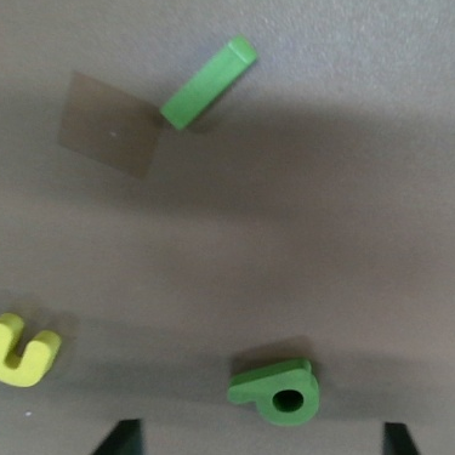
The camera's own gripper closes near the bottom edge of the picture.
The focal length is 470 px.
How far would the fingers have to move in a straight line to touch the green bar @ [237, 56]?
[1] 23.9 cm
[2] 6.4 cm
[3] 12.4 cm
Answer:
[3]
